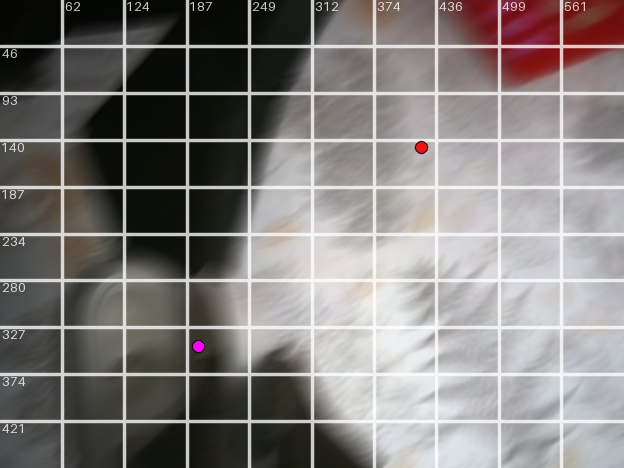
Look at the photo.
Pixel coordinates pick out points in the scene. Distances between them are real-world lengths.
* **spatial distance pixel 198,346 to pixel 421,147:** 34.9 centimetres
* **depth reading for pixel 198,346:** 14.6 centimetres
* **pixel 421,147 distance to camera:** 47.3 centimetres
